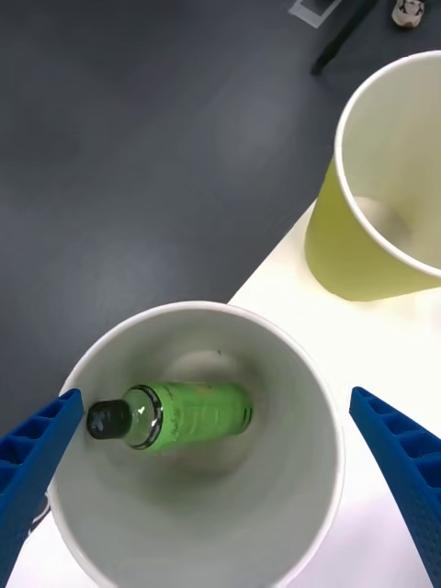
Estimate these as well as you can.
Say which is nearer to the lens: the point at (235, 231) or the point at (336, 378).
Answer:
point at (336, 378)
Could you estimate how far the point at (140, 422) is from the camera, in inches? Leave out the unit.
Answer:
12.0
From where this photo was taken, how far away is the point at (329, 571), in inches? Leave out the unit.
Answer:
17.1
Relative to the camera, is the point at (180, 134) nearer than the point at (62, 492)?
Answer:
no
camera to the point at (226, 401) distance pls
Answer in inches. Leave out the unit.
Answer:
15.4
Give the 3D distance separating the point at (226, 401) and the point at (62, 492). Answer in inches. Leave out the unit.
Answer:
7.4
I want to know how far the point at (140, 422) is from the point at (180, 134). Answer in inches. Leave out the unit.
Answer:
52.6
